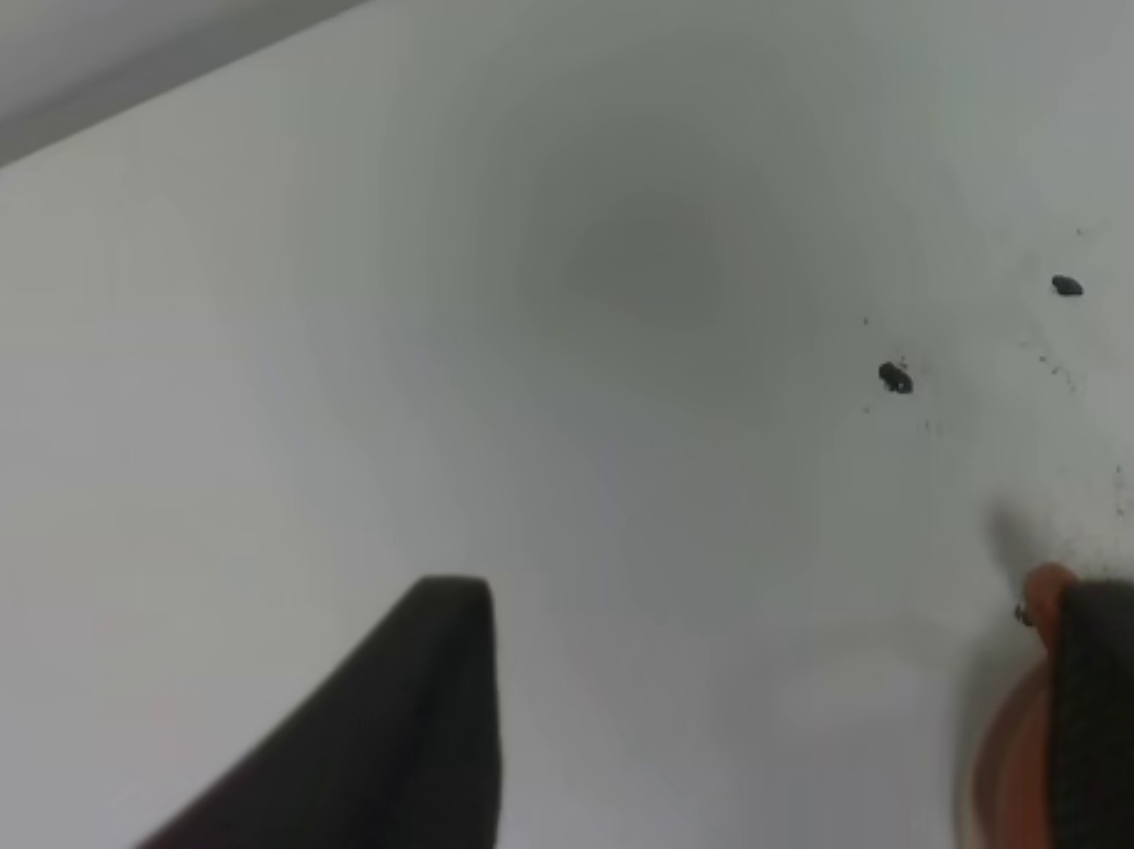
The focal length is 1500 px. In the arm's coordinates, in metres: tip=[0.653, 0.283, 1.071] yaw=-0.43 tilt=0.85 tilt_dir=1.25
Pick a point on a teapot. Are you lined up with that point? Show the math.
Teapot: at (1008, 783)
Spot straight below the gripper: below the picture
Gap right in the picture ≈ 0.030 m
Gap up in the picture ≈ 0.019 m
Picture right, in the arm's axes = (cos(yaw), sin(yaw)) = (cos(-0.43), sin(-0.43)) = (0.909, -0.417)
Picture up, in the arm's axes = (-sin(yaw), cos(yaw)) = (0.417, 0.909)
Move = gap right × picture right + gap up × picture up = 0.030 × (0.909, -0.417) + 0.019 × (0.417, 0.909) = (0.035, 0.005) m
New position = tip + move = (0.653, 0.283) + (0.035, 0.005) = (0.688, 0.288) m
Length of the move = √(0.035² + 0.005²) = 0.035 m
Lined up (within 0.02 m)? 0.035 ≥ 0.02, so no
